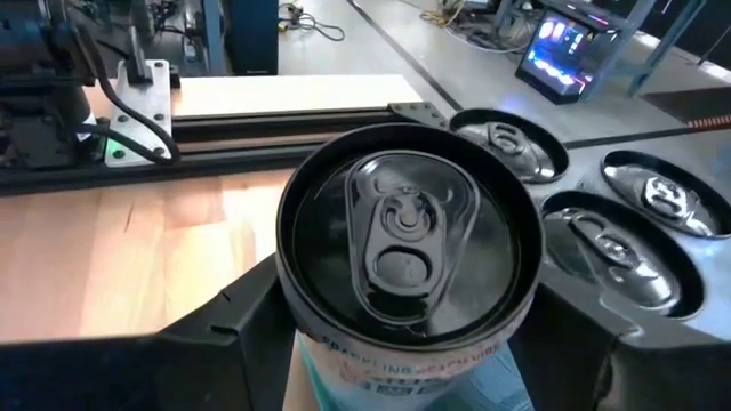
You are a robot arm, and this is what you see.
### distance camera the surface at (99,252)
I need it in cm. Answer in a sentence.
The surface at (99,252) is at a depth of 26.1 centimeters.

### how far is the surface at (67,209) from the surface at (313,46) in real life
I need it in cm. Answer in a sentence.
The segment joining the surface at (313,46) and the surface at (67,209) has a length of 253.4 centimeters.

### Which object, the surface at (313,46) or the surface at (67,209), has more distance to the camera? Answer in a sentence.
When the surface at (313,46) and the surface at (67,209) are compared by camera distance, the farther is the surface at (313,46).

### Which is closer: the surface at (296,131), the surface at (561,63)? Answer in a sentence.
Out of the surface at (296,131) and the surface at (561,63), closest to the camera is the surface at (296,131).

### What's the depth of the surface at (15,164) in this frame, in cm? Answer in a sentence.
The estimated depth of the surface at (15,164) from the camera is 29.3 centimeters.

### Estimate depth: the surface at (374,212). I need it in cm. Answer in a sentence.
The surface at (374,212) sits 8.0 centimeters from the camera.

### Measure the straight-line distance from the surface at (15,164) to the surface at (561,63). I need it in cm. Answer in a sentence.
The distance separating the surface at (15,164) and the surface at (561,63) is roughly 312.9 centimeters.

